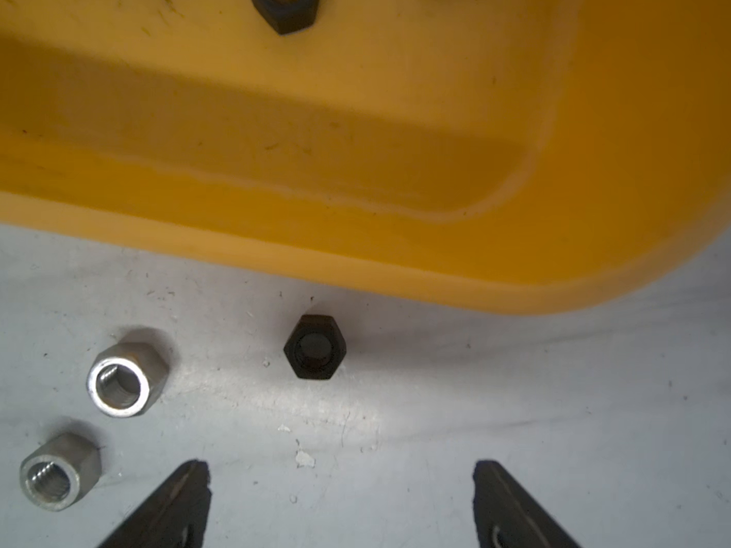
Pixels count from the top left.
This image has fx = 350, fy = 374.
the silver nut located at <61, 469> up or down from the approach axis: Down.
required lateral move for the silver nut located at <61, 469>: Left.
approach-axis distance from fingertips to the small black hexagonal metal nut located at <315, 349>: 4.7 centimeters.
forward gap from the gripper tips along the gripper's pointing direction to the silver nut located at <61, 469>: 2.9 centimeters.
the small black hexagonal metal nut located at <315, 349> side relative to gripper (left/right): Left.
